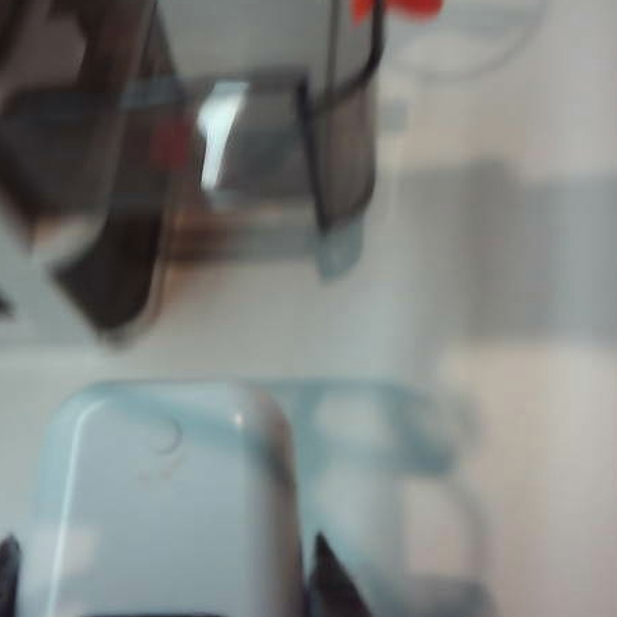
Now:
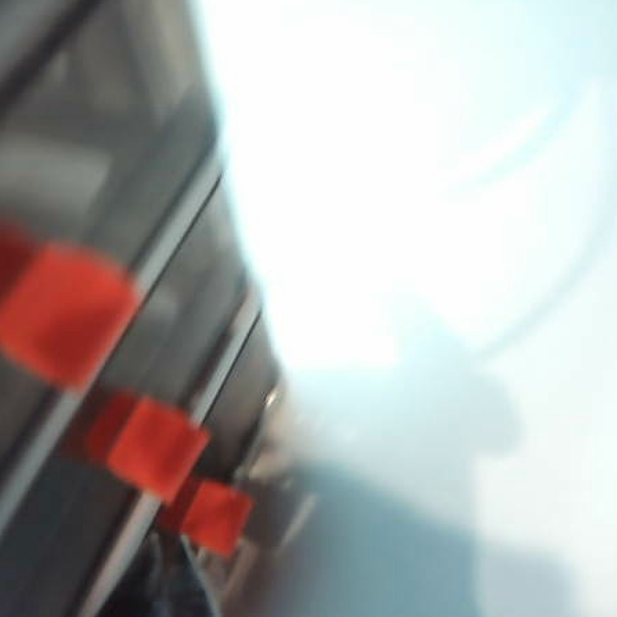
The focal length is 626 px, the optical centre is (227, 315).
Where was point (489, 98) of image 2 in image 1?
out of view
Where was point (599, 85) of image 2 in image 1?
out of view
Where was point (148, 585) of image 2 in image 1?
on the gripper
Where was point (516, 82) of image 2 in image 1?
out of view
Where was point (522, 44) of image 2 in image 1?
out of view
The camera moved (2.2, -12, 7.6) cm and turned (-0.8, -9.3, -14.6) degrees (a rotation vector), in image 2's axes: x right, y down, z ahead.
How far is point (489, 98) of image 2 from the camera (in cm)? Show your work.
Same point in image 1: out of view, so can't triangulate
Estimated depth ≈ 25.7 cm
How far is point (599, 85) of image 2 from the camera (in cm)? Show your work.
Same point in image 1: out of view, so can't triangulate
Estimated depth ≈ 24.8 cm
